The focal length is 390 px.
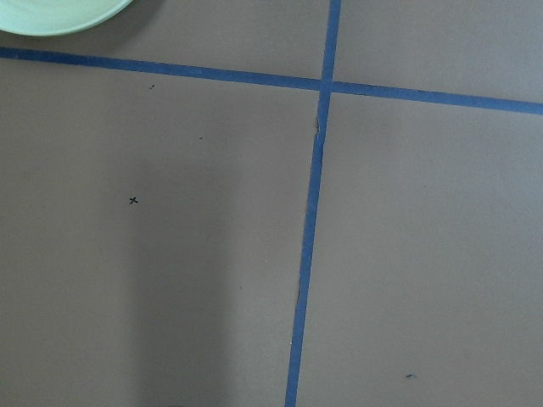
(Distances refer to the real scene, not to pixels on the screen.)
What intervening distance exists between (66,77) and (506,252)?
1.443ft

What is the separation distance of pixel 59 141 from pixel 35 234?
9.1 cm

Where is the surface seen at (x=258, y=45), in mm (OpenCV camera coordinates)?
(-13, -144, 361)

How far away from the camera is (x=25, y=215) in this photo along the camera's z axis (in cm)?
36.8

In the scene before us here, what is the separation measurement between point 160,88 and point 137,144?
0.056 metres

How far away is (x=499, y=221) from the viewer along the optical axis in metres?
0.365

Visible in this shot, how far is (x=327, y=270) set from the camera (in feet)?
1.206

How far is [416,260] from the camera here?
0.367 meters

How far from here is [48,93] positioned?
14.31 inches

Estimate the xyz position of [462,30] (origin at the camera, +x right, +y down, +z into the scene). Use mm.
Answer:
(174, -157, 359)

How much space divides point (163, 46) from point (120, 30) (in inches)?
1.64

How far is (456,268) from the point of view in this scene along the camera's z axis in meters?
0.367

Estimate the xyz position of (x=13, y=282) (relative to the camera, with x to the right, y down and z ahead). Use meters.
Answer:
(-0.245, 0.076, 0.370)

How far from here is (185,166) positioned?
0.365 meters

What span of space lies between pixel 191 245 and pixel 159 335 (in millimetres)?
91

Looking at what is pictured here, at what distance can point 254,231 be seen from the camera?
14.43 inches

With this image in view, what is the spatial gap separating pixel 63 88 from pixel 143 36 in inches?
3.52

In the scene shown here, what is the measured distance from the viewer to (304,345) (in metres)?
0.370
